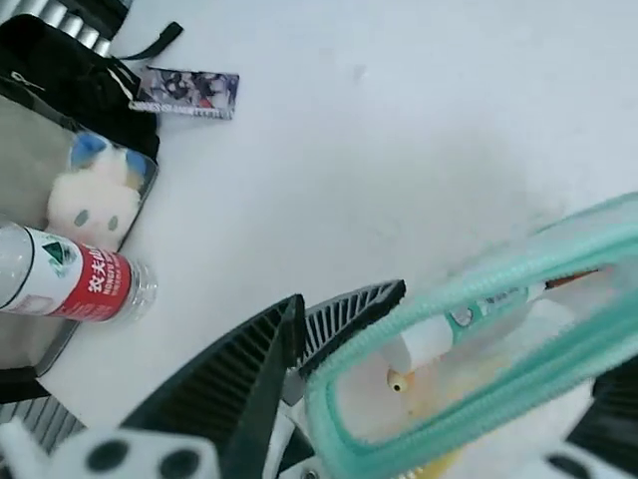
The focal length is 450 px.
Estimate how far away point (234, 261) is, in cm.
38.8
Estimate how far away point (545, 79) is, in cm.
31.5
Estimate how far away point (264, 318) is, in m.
0.13
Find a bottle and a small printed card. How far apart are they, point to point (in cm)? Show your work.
Bottle: at (71, 281), depth: about 33.3 cm
Small printed card: at (184, 93), depth: about 43.7 cm
Gap in the image plane: about 18.0 cm
Depth gap = 43.7 - 33.3 = 10.4 cm
Straight-line distance = sqrt(gap in the image plane^2 + depth gap^2) = sqrt(18.0^2 + 10.4^2) = 20.8 cm
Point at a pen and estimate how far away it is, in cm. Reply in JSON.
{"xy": [439, 335], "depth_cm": 16.9}
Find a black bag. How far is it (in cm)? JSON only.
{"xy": [71, 71], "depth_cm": 38.4}
